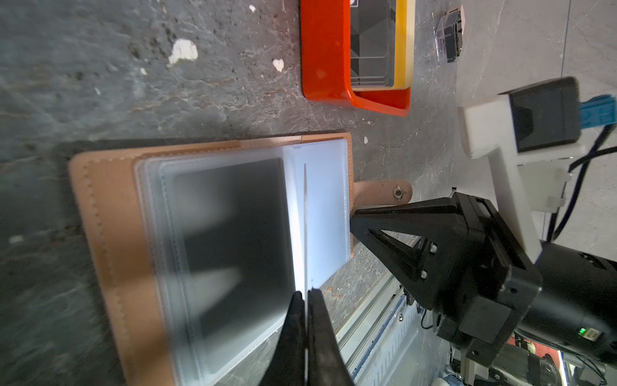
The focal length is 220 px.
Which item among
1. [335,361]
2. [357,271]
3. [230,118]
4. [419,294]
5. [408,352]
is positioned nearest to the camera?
[335,361]

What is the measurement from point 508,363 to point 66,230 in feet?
3.073

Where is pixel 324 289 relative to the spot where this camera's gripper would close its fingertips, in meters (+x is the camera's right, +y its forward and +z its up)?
(0.014, 0.080, -0.029)

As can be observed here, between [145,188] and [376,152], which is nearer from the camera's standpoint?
[145,188]

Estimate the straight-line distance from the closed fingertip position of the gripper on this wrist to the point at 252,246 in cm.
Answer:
3.9

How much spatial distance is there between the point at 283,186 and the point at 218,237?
4.3 centimetres

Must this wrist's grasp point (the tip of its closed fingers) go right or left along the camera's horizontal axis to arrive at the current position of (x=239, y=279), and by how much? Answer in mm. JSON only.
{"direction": "left", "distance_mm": 34}

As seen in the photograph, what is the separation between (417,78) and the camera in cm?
30.9

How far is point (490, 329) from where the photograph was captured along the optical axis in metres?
0.117

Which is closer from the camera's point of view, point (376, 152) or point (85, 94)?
point (85, 94)

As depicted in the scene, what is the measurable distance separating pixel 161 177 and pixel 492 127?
0.163 m

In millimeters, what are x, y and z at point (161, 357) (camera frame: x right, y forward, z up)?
(-59, 86, -65)

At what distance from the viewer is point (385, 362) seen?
273 mm

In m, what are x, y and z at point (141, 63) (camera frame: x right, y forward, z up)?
(-0.062, 0.080, 0.041)

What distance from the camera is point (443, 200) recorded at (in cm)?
16.8

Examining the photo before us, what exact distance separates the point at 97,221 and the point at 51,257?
16 mm

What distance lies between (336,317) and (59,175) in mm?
197

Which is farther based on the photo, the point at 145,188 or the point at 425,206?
the point at 425,206

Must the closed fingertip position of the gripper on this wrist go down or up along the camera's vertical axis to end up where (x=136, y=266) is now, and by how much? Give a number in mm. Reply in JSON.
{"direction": "up", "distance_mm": 22}

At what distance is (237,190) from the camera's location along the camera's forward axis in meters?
0.104

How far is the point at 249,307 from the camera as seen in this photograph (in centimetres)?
11.4

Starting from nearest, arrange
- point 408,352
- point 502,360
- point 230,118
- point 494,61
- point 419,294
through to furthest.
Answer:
point 230,118 → point 419,294 → point 408,352 → point 494,61 → point 502,360

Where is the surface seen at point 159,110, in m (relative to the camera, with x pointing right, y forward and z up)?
(-0.059, 0.085, 0.027)

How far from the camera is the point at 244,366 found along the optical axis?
0.124 m

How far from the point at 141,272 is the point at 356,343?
0.218 meters

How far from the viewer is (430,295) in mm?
154

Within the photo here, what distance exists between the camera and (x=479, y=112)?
0.392 feet
